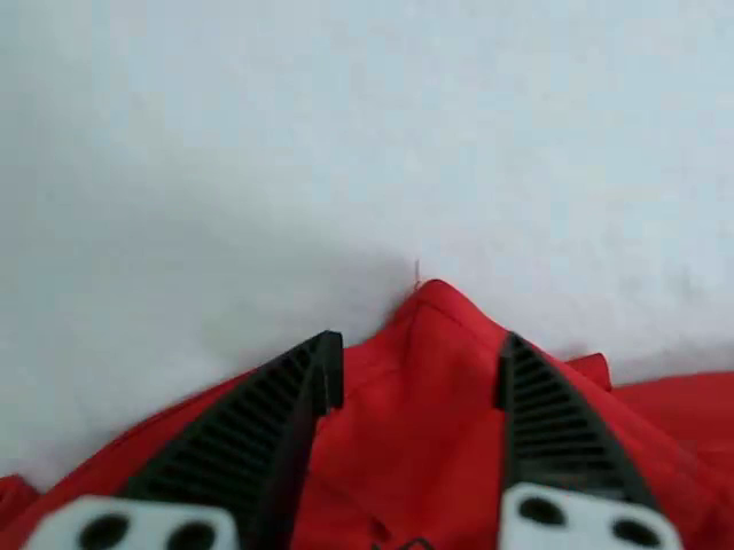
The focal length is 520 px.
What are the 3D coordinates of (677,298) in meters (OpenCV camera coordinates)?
(0.103, 0.007, 0.173)

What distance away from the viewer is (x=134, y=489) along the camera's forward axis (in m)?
0.080

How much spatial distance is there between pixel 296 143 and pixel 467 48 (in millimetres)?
58

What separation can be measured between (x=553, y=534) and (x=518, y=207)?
0.369ft

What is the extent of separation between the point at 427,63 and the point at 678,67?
0.243 ft

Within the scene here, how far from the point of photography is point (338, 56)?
0.503ft

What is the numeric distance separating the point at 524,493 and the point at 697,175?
132 mm

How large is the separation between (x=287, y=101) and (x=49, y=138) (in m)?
0.074

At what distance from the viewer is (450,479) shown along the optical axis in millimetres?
171

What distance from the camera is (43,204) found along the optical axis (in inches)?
6.49

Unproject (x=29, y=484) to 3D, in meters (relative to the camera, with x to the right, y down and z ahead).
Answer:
(-0.126, 0.077, 0.193)

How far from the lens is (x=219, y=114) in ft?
0.518

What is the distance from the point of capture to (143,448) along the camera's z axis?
0.176 m

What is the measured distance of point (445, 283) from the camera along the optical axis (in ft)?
0.559

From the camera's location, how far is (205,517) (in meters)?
0.073

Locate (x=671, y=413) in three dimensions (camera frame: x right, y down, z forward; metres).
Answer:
(0.101, 0.045, 0.173)

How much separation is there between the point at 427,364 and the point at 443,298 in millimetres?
22

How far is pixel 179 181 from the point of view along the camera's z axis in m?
0.163
